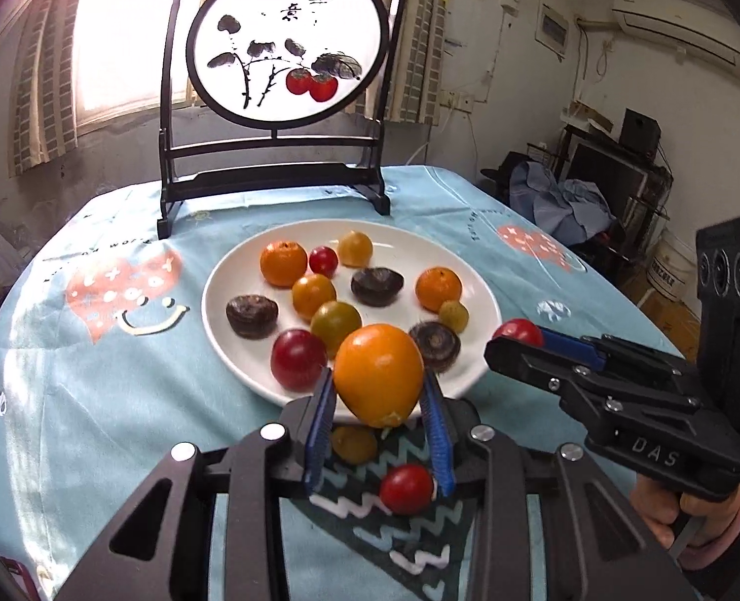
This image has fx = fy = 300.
Out of the spot at (211, 448) and the spot at (247, 161), which is closer in? Tell me briefly. -> Looks like the spot at (211, 448).
Out of the spot at (334, 202) and the spot at (300, 468), which is closer in? Tell me briefly. -> Looks like the spot at (300, 468).
Out of the spot at (452, 441) and the spot at (382, 516), which is closer in? Tell me briefly. -> Looks like the spot at (452, 441).
Is the spot at (201, 314) in excess of 10 centimetres from the lens? Return a boolean. -> true
